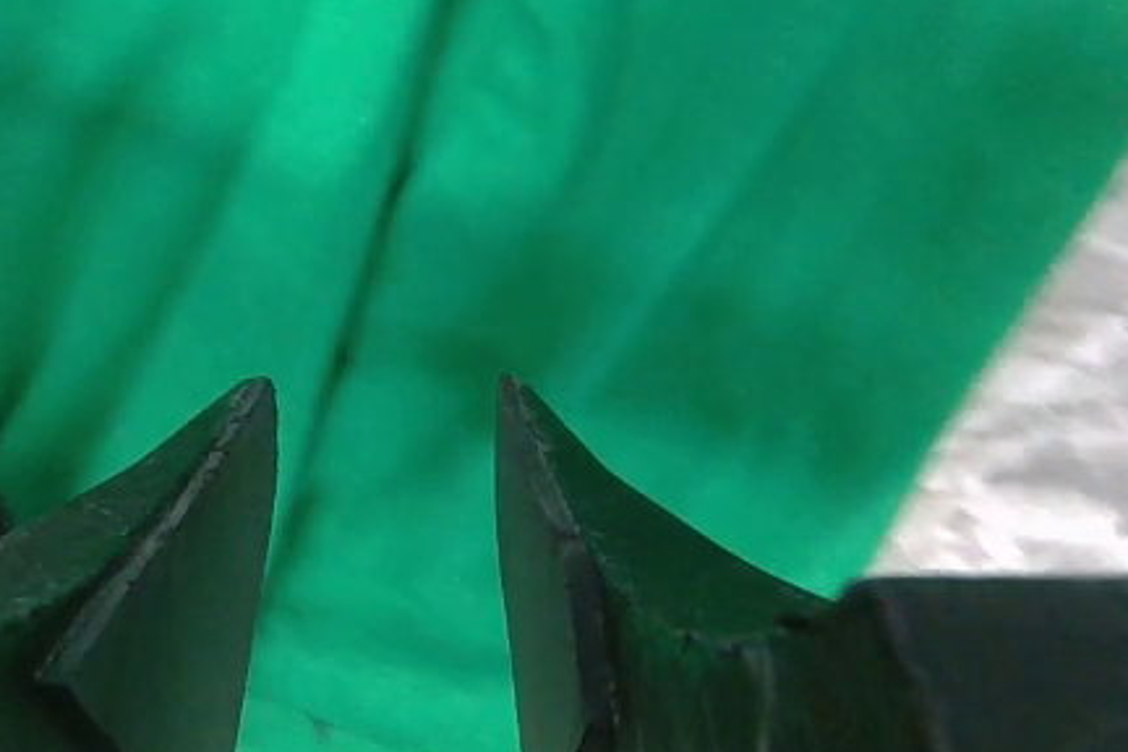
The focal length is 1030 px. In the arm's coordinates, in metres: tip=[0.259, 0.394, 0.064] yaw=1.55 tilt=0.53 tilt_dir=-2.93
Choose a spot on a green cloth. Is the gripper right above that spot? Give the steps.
Green cloth: pixel (672, 37)
Spot straight below the gripper: (425, 289)
Offset right in the picture ≈ 0.041 m
Offset up in the picture ≈ 0.048 m
Picture right, in the arm's axes = (cos(yaw), sin(yaw)) = (cos(1.55), sin(1.55)) = (0.021, 1.000)
Picture up, in the arm's axes = (-sin(yaw), cos(yaw)) = (-1.000, 0.021)
Move = offset right * picture right + offset up * picture up = 0.041 * (0.021, 1.000) + 0.048 * (-1.000, 0.021) = (-0.047, 0.042) m
Target = tip + move = (0.259, 0.394) + (-0.047, 0.042) = (0.212, 0.436) m
Distance to move = sqrt((-0.047)^2 + 0.042^2) = 0.063 m
Lined up (within 0.02 m)? 0.063 >= 0.02, so no
